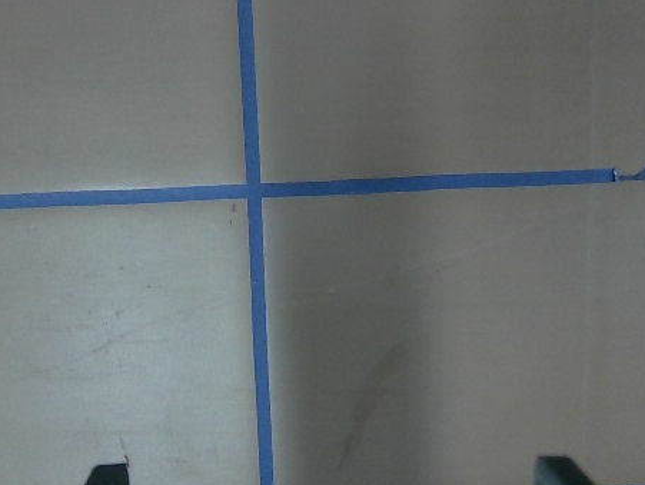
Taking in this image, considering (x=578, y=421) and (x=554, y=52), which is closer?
(x=554, y=52)

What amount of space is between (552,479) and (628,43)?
407 millimetres

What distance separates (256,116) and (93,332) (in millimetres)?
193

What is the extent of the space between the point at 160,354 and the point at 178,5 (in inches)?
9.60

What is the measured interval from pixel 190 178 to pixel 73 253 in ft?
0.33

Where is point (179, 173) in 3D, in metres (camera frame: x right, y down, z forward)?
(-0.100, -0.048, 0.455)

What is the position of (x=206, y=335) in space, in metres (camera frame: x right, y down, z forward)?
(-0.084, 0.067, 0.473)

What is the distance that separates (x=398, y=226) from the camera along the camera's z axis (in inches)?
18.59

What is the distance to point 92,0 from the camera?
17.06 inches

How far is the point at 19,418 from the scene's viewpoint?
472mm

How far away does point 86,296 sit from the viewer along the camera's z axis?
46.2 cm

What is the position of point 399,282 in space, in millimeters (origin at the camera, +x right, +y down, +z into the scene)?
(55, 29, 478)

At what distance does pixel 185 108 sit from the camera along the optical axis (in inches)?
17.66

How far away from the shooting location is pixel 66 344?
1.530 feet

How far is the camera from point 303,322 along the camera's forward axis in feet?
1.57

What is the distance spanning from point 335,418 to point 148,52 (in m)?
0.29

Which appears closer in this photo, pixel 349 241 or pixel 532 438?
pixel 349 241

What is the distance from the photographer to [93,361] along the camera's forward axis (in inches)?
18.49

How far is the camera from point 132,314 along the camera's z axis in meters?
0.47

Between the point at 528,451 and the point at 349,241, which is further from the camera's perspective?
the point at 528,451

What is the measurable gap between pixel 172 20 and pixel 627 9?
30.9cm
